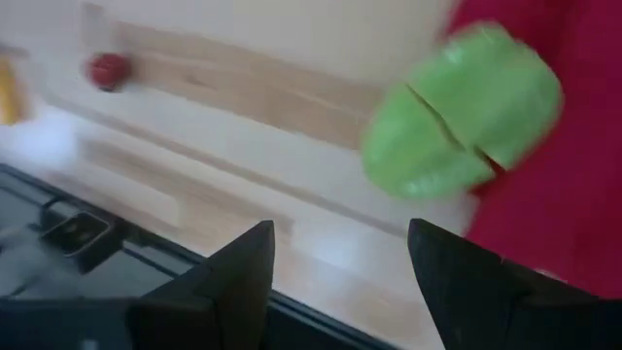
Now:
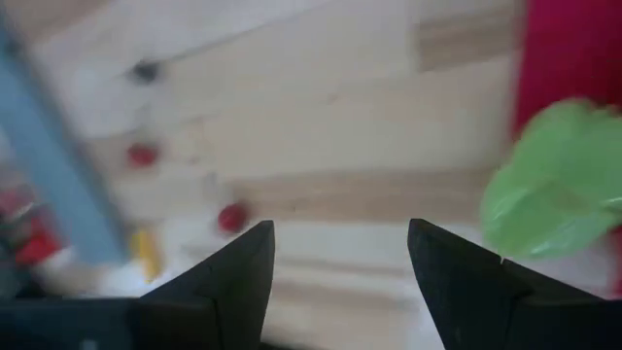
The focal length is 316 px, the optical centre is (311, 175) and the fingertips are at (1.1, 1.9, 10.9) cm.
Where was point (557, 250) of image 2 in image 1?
[425, 194]
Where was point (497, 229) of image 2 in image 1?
[378, 159]
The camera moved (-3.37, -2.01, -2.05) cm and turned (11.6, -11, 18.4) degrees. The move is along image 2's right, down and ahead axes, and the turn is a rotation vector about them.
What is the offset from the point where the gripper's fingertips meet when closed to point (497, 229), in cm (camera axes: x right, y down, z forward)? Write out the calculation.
Match in image 1: (378, 159)
Lens distortion: small
With the camera's turn undone = (378, 159) rotated by (-11.6, 11, -18.4) degrees = (446, 191)
Disparity in x = 446 - 497 = -51 px
Pixels from centre = 446 - 311 = 135 px
Depth = (focal length · move right - pixels from centre · move ahead) / disparity = (316 · (-3.37) - 135 · (-2.05)) / (-51) = (-1064.92 - (-276.75)) / (-51) = -788.17 / (-51) = 15.5 cm
Right of the camera ≈ 9.3 cm
Down from the camera ≈ 2.7 cm
Offset = (right, down, depth) - fingertips = (9.3, 2.7, 15.5) - (1.1, 1.9, 10.9) = (8.2, 0.8, 4.6) cm
Would the fingertips close on that exact spot? no
